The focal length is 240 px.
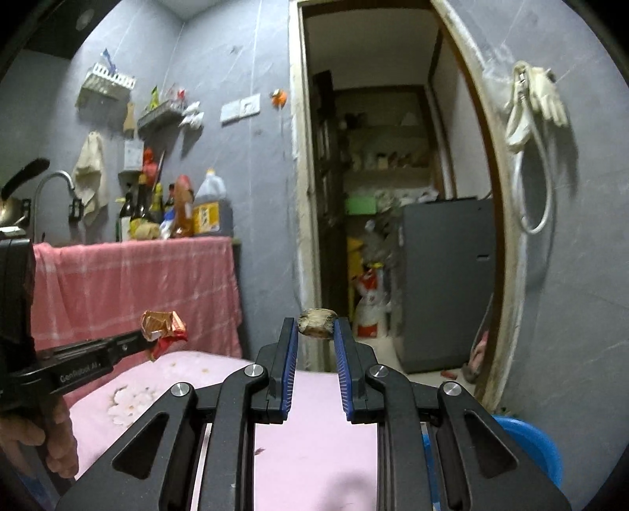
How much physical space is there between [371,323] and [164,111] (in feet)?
5.64

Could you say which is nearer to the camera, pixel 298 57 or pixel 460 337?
pixel 298 57

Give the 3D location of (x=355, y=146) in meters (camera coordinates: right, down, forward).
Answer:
(0.377, -0.988, 1.885)

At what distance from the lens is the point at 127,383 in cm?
28.0

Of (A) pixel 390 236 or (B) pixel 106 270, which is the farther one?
(A) pixel 390 236

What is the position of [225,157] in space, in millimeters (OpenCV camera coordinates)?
(-318, -384, 793)

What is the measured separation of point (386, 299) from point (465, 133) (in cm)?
124.9

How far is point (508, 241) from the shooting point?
0.60 meters

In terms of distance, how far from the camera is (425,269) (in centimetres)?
100.0

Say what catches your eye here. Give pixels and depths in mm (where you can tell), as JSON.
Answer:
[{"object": "pink-draped counter", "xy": [138, 283], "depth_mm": 396}, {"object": "blue basin", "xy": [539, 444]}]

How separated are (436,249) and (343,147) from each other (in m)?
1.30

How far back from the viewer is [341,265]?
1.57 metres

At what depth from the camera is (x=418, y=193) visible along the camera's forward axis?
1805 mm

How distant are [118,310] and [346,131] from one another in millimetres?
2084

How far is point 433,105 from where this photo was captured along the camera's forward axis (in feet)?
4.99

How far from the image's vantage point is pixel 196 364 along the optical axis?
15.04 inches

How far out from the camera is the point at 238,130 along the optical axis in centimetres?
76.8

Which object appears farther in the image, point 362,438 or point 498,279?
point 498,279
